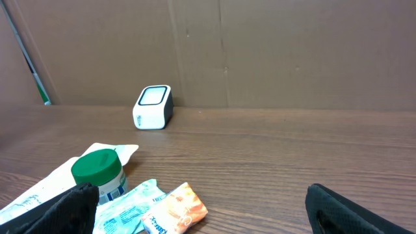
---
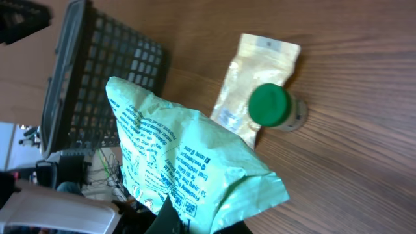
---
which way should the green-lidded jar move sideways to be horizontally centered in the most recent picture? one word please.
Left.

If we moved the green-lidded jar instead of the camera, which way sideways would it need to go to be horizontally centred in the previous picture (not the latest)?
Right.

